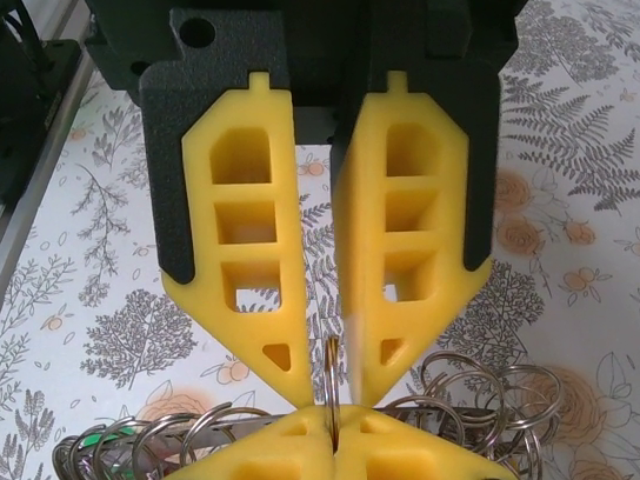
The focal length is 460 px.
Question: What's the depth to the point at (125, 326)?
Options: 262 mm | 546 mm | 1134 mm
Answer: 262 mm

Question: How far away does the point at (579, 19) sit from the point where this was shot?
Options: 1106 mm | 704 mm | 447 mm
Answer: 447 mm

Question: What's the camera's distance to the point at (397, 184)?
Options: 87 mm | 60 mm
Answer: 87 mm

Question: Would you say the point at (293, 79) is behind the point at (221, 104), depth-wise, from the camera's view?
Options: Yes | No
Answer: Yes

